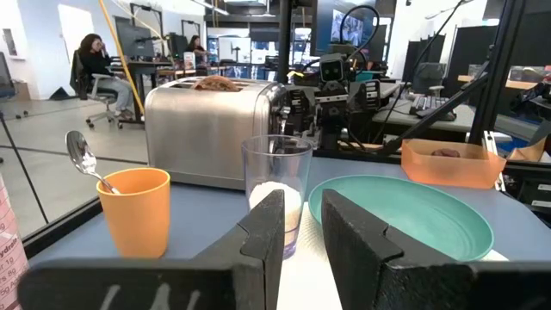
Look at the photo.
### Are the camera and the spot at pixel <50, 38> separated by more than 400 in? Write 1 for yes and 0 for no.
0

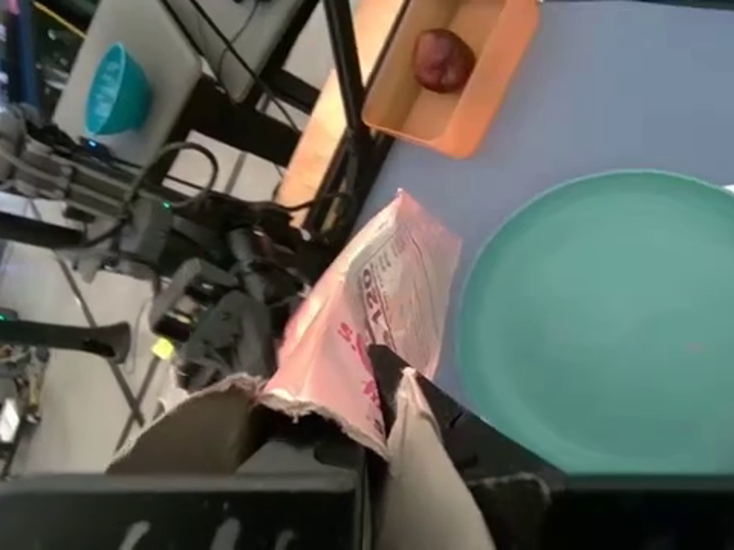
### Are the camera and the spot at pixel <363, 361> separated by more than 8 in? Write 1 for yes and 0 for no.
0

